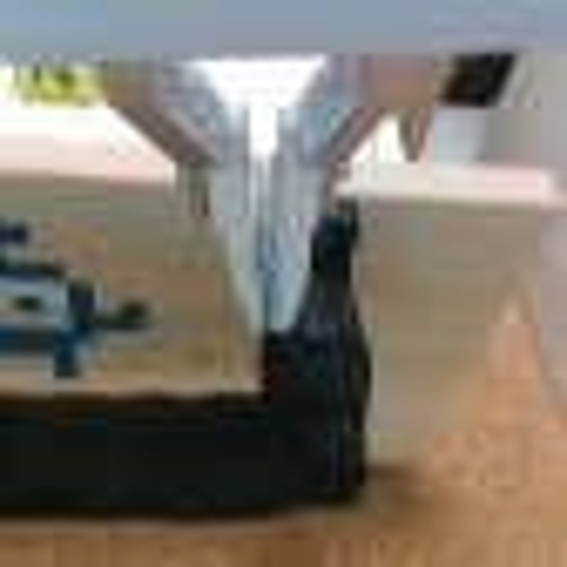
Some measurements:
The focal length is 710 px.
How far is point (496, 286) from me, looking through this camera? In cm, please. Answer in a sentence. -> I'd say 22.7 cm.
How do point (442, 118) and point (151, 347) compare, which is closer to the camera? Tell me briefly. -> Point (151, 347), I think.
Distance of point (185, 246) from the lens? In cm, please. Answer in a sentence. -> It's roughly 20.6 cm from the lens.
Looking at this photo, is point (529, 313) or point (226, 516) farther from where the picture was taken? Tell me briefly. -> Looks like point (529, 313).
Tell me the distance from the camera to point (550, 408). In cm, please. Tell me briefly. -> Somewhere near 36.8 cm.
